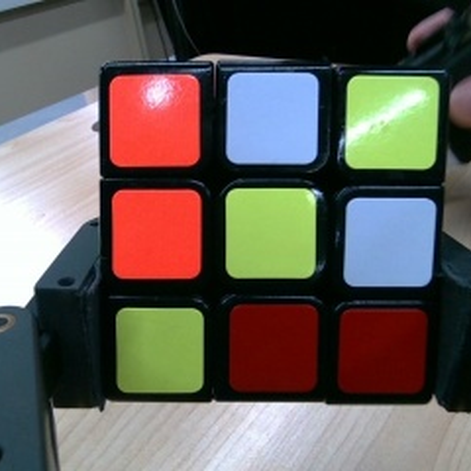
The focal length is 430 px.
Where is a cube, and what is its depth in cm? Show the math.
Position in the image: (271, 230)
Endpoints: (269, 400), (275, 62)
Size in pixels = sqrt((275 - 269)^2 + (400 - 62)^2) = 338 px
Physical size ≈ 6.2 cm
Distance from the camera = focal length * physical size / size in pixels = 430 * 6.2 / 338 = 7.9 cm
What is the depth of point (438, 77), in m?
0.07
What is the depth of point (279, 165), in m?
0.08
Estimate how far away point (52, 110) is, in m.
1.70
